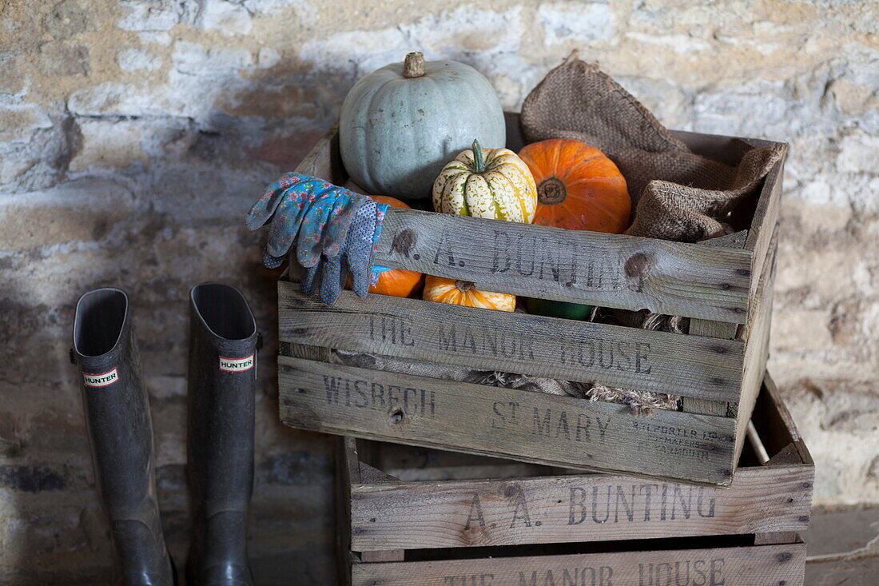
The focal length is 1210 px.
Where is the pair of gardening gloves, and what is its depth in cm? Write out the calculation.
Location: (320, 233)
Opposite edges: (265, 190), (372, 274)
Size in the image = √((372 - 265)² + (274 - 190)²) = 136 px
True size ≈ 17.7 cm
Distance = focal length · true size / size in the image = 1210 · 17.7 / 136 = 157.5 cm
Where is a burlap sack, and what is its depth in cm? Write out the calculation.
Location: (642, 154)
Opposite edges: (538, 85), (731, 209)
Size in the image = √((731 - 538)² + (209 - 85)²) = 229 px
True size ≈ 34.8 cm
Distance = focal length · true size / size in the image = 1210 · 34.8 / 229 = 183.9 cm
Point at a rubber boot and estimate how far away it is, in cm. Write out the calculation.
Location: (220, 431)
Opposite edges: (218, 584), (220, 286)
Size in the image = √((220 - 218)² + (584 - 286)²) = 298 px
True size ≈ 45.4 cm
Distance = focal length · true size / size in the image = 1210 · 45.4 / 298 = 184.3 cm
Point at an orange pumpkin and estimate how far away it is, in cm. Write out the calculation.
Location: (577, 186)
Opposite edges: (525, 146), (626, 225)
Size in the image = √((626 - 525)² + (225 - 146)²) = 128 px
True size ≈ 18.5 cm
Distance = focal length · true size / size in the image = 1210 · 18.5 / 128 = 174.9 cm
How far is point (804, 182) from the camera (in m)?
2.035
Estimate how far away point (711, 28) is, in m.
1.977
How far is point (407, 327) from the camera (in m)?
1.604
